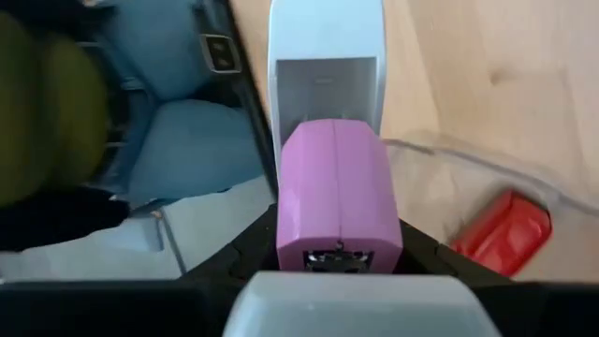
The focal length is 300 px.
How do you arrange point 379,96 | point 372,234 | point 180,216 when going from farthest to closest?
point 180,216, point 379,96, point 372,234

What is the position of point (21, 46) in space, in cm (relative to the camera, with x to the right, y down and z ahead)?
(-46.1, -20.2, 50.2)

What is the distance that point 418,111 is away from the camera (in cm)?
28.6

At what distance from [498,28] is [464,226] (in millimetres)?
175

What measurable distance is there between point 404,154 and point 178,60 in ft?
1.994

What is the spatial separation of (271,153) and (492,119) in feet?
0.783

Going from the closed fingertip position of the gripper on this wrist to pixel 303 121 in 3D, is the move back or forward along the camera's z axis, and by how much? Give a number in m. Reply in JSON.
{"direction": "back", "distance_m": 0.019}

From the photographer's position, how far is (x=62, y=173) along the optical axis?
1.936 feet

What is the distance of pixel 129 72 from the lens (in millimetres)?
704

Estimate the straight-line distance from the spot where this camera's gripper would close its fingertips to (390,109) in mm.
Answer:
220

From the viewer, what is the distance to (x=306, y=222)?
64 mm

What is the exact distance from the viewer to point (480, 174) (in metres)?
0.273

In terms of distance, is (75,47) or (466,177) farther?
(75,47)

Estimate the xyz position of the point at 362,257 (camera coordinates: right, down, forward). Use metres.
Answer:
(0.014, 0.020, 0.067)

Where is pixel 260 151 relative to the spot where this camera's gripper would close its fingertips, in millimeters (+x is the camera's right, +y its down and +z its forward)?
(-58, -39, 281)

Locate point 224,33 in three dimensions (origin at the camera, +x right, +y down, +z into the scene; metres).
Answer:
(-0.085, -0.155, 0.350)

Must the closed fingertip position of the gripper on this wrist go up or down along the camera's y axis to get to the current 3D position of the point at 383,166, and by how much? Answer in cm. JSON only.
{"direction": "up", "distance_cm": 1.9}

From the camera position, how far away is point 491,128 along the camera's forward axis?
0.260m

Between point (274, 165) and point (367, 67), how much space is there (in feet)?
1.021

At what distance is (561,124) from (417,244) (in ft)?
0.803

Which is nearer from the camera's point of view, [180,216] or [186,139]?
[186,139]

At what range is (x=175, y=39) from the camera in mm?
687

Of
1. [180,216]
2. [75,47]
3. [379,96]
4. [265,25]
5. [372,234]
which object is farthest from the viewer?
[180,216]

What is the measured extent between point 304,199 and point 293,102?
3.3cm

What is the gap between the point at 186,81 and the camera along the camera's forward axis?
2.424 feet

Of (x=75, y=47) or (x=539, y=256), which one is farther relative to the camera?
(x=75, y=47)

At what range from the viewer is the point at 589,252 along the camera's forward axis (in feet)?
0.813
